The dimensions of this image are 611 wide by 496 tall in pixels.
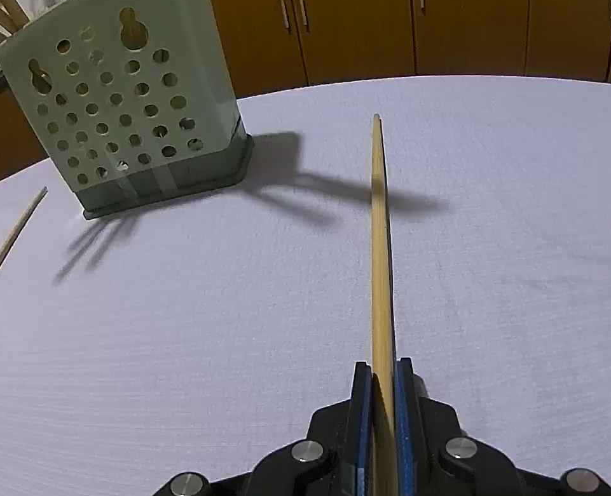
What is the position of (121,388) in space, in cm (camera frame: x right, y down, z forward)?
(-8.4, 5.8, 15.1)

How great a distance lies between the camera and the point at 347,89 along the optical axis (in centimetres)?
31.2

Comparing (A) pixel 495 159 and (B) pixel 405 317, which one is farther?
(A) pixel 495 159

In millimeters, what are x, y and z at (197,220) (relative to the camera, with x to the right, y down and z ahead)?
(-63, -16, 221)

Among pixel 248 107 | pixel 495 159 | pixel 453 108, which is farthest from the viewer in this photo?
pixel 248 107

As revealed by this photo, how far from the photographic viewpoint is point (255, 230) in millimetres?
202

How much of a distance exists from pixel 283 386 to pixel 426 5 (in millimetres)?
1326

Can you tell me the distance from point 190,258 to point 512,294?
0.505 ft

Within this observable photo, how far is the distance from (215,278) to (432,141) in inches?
5.95

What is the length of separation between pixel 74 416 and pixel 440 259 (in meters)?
0.182

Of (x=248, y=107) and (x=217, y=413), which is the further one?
(x=248, y=107)

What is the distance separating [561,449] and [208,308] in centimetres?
15.0

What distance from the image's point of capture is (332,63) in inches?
49.30

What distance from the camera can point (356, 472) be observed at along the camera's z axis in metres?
0.068

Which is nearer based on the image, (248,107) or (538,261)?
(538,261)

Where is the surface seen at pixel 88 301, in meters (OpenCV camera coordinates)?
(-0.124, 0.027, 0.196)

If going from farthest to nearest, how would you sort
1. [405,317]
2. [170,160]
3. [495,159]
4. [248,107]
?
[248,107], [170,160], [495,159], [405,317]

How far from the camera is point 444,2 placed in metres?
1.060

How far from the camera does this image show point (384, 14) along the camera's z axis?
1115 millimetres

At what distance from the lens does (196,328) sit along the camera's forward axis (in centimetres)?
16.5

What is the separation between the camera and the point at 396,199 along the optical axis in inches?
7.67

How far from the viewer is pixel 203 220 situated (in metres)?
0.220

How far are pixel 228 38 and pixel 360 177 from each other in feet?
4.026
